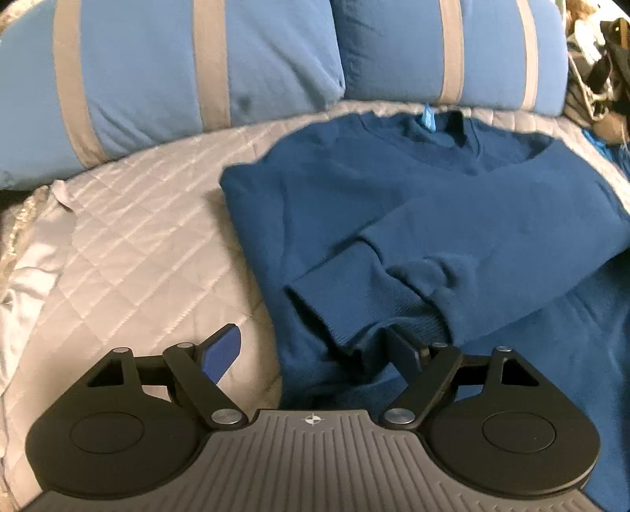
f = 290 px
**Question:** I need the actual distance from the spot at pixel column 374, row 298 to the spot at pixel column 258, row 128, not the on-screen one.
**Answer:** About 30.8 centimetres.

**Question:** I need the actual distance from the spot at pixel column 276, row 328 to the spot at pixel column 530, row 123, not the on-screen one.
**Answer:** About 54.1 centimetres.

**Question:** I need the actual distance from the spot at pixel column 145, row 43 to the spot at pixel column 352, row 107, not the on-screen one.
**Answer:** About 31.0 centimetres.

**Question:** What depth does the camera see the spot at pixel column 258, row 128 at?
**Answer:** About 36.5 centimetres.

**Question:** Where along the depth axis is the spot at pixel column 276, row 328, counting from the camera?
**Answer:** About 16.2 centimetres.

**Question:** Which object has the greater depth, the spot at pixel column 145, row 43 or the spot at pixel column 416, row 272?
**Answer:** The spot at pixel column 145, row 43.

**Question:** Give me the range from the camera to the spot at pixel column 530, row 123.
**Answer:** About 36.9 centimetres.

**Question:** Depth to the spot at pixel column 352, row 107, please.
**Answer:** About 38.9 centimetres.

